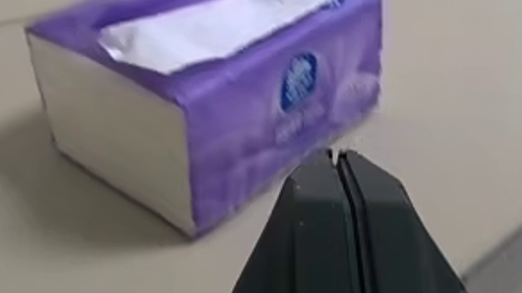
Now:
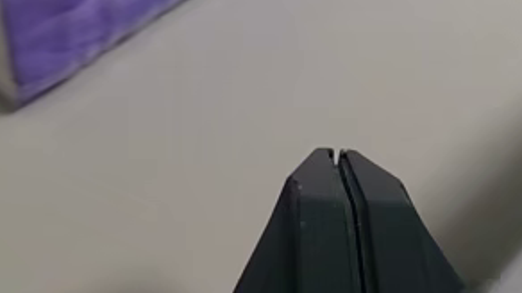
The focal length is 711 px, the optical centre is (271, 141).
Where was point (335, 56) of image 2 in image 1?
[412, 193]
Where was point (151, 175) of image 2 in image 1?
hidden
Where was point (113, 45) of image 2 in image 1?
[253, 196]
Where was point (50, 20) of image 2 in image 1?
[217, 177]
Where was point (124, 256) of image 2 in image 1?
out of view
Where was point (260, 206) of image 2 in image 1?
out of view
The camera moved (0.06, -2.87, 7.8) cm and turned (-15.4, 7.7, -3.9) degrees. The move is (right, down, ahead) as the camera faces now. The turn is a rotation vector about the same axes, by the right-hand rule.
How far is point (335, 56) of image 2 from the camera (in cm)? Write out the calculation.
Match in image 1: (412, 193)
Lens distortion: small
With the camera's turn undone = (412, 193) rotated by (15.4, -7.7, 3.9) degrees = (318, 7)
Shift in y = 7 - 56 = -49 px
Pixels from centre = 7 - 141 = -134 px
Depth = (focal length · move down - pixels from centre · move ahead) / shift = (711 · (-2.87) - (-134) · 7.8) / (-49) = (-2040.57 - (-1045.2)) / (-49) = -995.37 / (-49) = 20.3 cm
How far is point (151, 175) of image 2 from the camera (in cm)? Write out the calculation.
Match in image 1: hidden, so can't triangulate
Depth ≈ 17.6 cm
